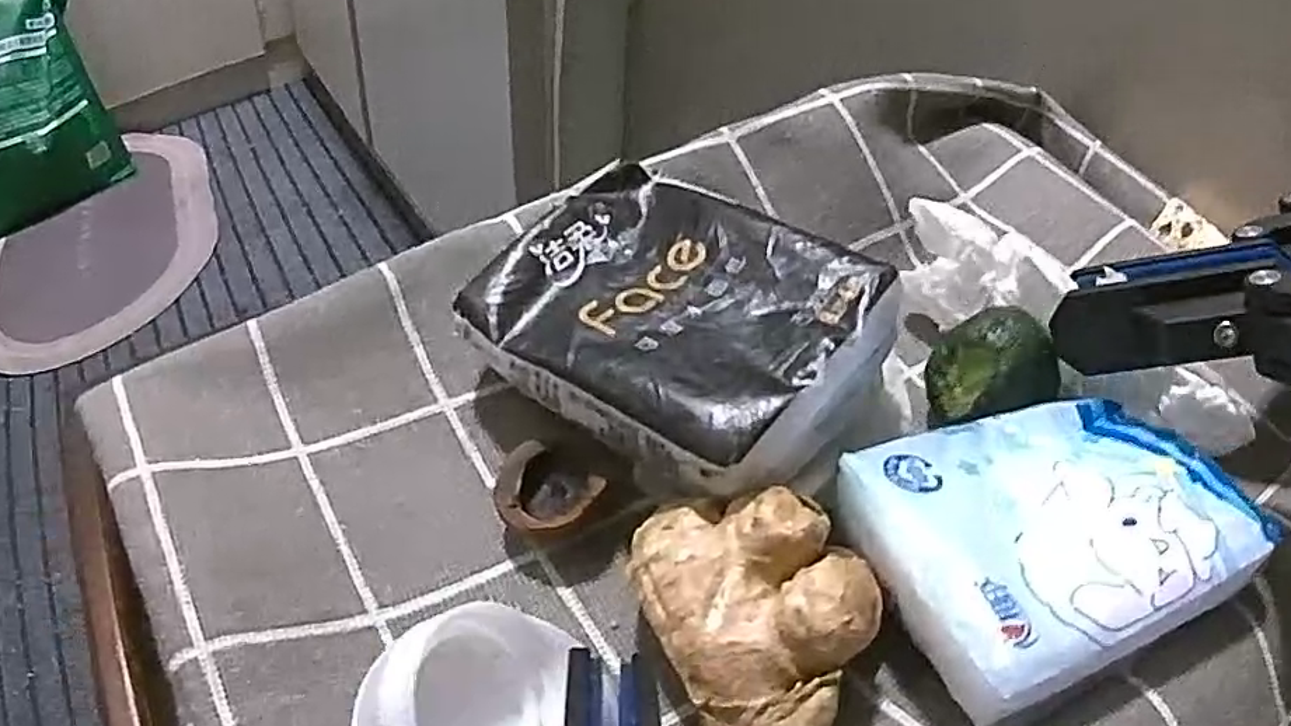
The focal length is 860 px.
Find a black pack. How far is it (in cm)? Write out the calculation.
Position in the image: (673, 321)
Endpoints: (489, 262), (865, 417)
Size in the image = sqrt((865 - 489)^2 + (417 - 262)^2) = 407 px
True size: about 8.0 cm
Depth = focal length * true size / size in the image = 860 * 8.0 / 407 = 16.9 cm
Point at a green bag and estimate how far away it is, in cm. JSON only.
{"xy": [20, 79], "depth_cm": 90.5}
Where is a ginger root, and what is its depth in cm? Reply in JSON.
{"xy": [757, 610], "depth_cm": 12.9}
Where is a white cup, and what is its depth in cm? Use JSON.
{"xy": [464, 716], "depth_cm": 12.8}
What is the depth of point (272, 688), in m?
0.126
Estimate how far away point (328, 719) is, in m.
0.127
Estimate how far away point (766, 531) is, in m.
0.134
